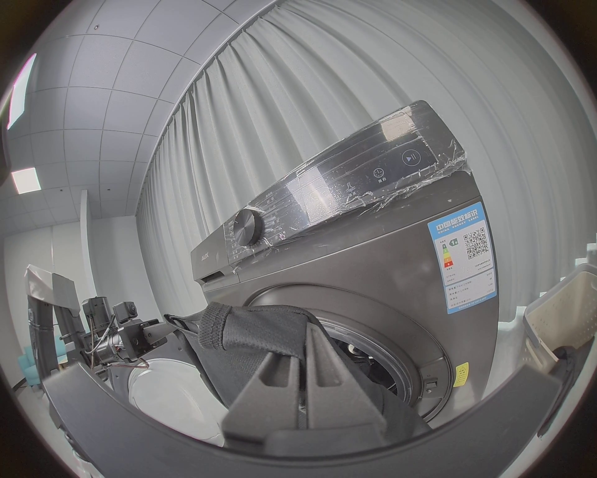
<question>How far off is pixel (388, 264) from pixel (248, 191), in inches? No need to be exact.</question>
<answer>37 in</answer>
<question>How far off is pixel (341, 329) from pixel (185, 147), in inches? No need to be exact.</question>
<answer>78 in</answer>
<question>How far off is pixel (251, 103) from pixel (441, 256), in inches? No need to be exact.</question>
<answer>50 in</answer>
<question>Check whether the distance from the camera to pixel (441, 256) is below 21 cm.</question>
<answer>yep</answer>
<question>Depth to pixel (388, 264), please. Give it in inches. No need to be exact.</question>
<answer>6 in</answer>
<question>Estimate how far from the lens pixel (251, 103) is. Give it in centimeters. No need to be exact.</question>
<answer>87 cm</answer>
